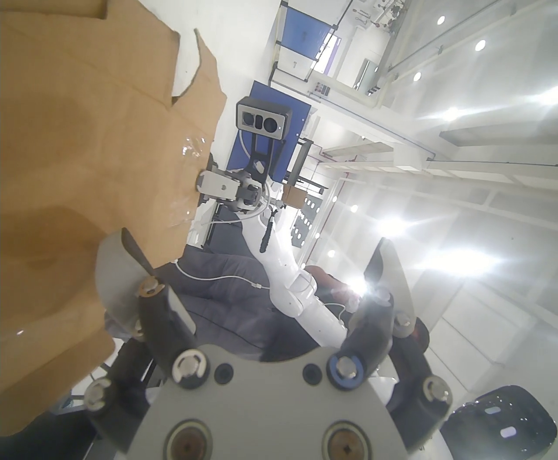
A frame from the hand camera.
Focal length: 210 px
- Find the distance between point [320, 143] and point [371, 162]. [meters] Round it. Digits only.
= 1.9
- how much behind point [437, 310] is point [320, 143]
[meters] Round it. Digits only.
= 2.7
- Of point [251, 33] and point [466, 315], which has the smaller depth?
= point [251, 33]
